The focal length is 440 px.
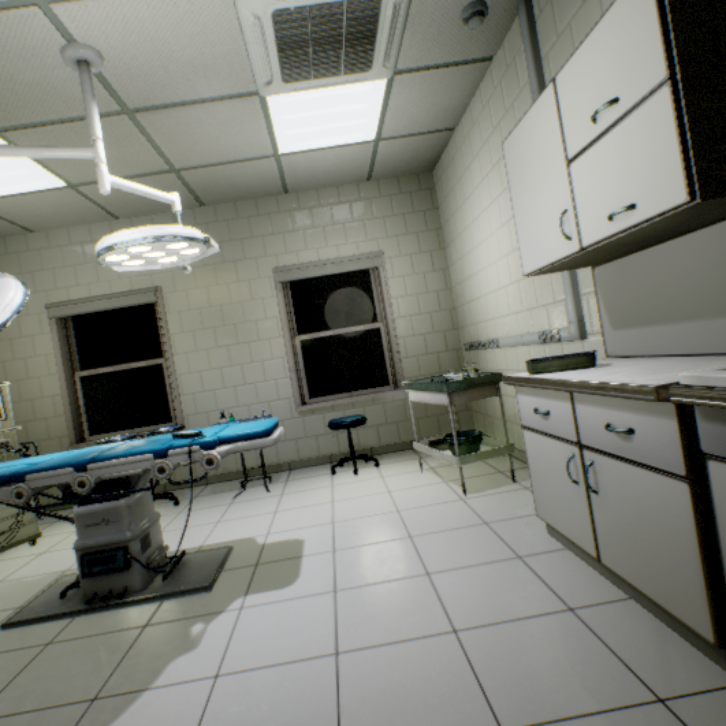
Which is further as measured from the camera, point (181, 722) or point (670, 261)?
point (670, 261)

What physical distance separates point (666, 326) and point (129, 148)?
411 centimetres

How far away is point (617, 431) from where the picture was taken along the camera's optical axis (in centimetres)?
168

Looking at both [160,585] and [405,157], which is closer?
[160,585]

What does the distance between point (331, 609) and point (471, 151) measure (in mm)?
3937

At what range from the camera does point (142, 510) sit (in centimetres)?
271

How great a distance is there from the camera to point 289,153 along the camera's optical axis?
14.1 feet

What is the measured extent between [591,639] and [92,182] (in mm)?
5093

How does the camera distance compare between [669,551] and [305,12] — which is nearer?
[669,551]

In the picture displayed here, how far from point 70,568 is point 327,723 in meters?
2.71

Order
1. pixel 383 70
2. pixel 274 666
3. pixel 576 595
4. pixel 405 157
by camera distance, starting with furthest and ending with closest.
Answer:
1. pixel 405 157
2. pixel 383 70
3. pixel 576 595
4. pixel 274 666

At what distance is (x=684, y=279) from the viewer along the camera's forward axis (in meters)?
2.03

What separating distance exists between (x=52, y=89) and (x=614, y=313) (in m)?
3.81

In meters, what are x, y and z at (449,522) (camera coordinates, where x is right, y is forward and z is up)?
(0.57, 2.98, -1.08)

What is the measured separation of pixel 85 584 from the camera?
98.5 inches

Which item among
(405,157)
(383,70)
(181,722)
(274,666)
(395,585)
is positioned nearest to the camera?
(181,722)

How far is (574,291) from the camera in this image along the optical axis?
283cm

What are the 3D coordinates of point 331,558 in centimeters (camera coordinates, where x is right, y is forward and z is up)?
(-20, 270, -121)

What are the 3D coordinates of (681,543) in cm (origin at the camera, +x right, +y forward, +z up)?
(105, 150, -60)

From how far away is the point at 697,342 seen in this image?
201 centimetres

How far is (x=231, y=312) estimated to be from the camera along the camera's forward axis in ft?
17.1

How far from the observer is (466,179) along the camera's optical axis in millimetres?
4357

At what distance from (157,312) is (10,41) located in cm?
312
